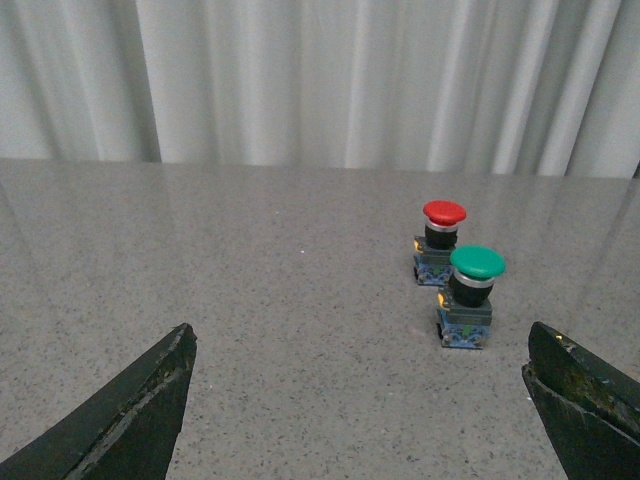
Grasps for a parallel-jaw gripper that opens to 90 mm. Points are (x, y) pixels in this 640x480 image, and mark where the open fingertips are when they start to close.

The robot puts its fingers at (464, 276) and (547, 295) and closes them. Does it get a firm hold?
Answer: No

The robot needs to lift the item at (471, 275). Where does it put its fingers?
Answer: [[429, 282], [512, 303]]

